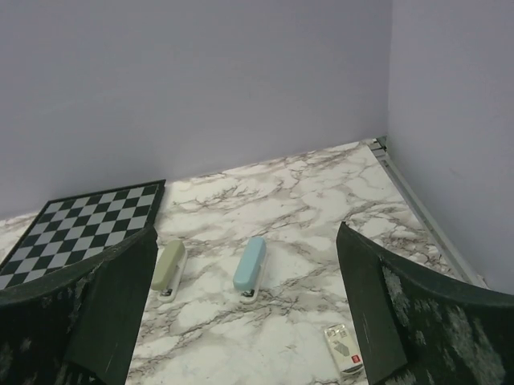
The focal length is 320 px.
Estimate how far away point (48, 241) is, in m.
0.663
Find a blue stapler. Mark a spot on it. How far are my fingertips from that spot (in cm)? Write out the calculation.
Where the fingertips would meet: pixel (246, 235), depth ≈ 14.9 cm
Blue stapler: pixel (249, 274), depth ≈ 46.0 cm
Ahead = object depth - fingertip depth = 46.0 - 14.9 = 31.1 cm
Right of the fingertips ≈ -0.8 cm
Down from the fingertips ≈ 9.8 cm
Distance = √(ahead² + right² + down²) = √(31.1² + (-0.8)² + 9.8²) = 32.6 cm
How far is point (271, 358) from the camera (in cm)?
41.1
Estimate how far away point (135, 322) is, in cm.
12.3
